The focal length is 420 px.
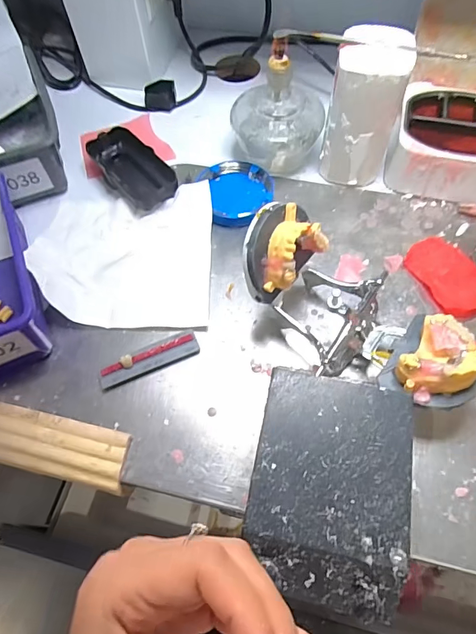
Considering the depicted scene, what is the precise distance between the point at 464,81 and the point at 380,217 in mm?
178

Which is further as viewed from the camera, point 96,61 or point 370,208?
point 96,61

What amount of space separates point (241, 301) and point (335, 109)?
0.622 ft

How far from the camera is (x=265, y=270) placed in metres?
0.297

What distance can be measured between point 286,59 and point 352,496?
353mm

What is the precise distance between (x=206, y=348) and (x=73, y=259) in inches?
5.97

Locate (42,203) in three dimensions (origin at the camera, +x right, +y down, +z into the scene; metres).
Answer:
(-0.202, -0.118, 0.429)

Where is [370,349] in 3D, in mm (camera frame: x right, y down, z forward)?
(102, 25, 318)

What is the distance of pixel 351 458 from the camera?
8.86 inches

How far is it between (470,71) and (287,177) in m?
0.217

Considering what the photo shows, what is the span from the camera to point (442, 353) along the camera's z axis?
293 millimetres

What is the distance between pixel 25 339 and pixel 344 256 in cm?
28.2

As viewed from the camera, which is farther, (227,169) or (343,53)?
(227,169)

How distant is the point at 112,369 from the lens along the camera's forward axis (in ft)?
1.096

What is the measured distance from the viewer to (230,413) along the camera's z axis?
32.6cm

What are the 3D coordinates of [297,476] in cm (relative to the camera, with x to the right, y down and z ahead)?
(3.2, 8.5, 22.2)

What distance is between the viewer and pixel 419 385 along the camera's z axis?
0.279 meters

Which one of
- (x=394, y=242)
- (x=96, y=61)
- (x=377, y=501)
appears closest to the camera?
(x=377, y=501)

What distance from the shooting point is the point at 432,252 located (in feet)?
1.268

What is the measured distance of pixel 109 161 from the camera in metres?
0.449

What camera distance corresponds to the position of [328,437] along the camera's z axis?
0.231m

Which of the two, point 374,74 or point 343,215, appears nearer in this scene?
point 374,74

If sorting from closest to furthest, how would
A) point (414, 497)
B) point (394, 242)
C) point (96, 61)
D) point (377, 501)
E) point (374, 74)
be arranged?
point (377, 501) < point (414, 497) < point (374, 74) < point (394, 242) < point (96, 61)
